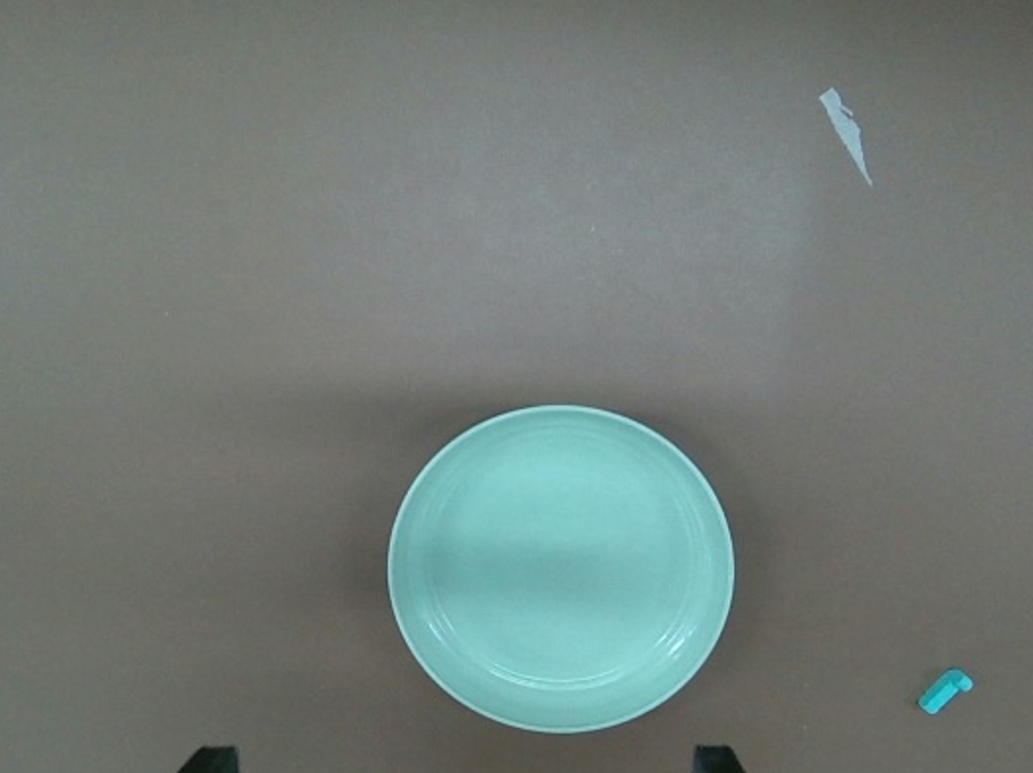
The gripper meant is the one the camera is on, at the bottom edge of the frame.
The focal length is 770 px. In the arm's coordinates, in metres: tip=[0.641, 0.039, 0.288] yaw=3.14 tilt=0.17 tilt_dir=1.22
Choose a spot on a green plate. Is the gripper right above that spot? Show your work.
Green plate: at (563, 570)
Going straight down, the gripper lands at: (526, 460)
Gap right in the picture: about 0.021 m
Gap up in the picture: about -0.068 m
Picture right, in the arm's axes = (cos(yaw), sin(yaw)) = (cos(3.14), sin(3.14)) = (-1.000, 0.002)
Picture up, in the arm's axes = (-sin(yaw), cos(yaw)) = (-0.002, -1.000)
Move = gap right * picture right + gap up * picture up = 0.021 * (-1.000, 0.002) + (-0.068) * (-0.002, -1.000) = (-0.021, 0.068) m
Target = tip + move = (0.641, 0.039) + (-0.021, 0.068) = (0.620, 0.107) m
Distance to move = sqrt((-0.021)^2 + 0.068^2) = 0.071 m
Lined up (within 0.02 m)? 0.071 >= 0.02, so no
